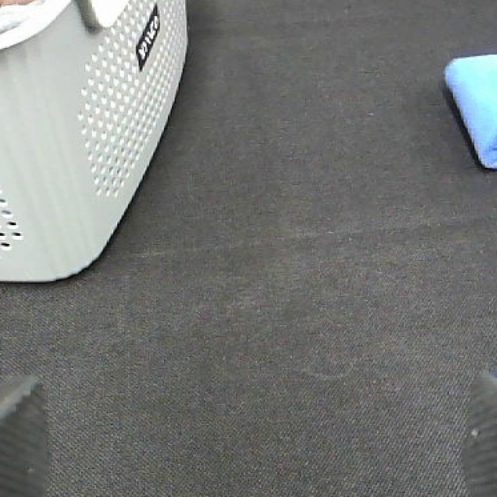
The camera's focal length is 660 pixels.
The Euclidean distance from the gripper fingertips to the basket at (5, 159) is 11.3 in.
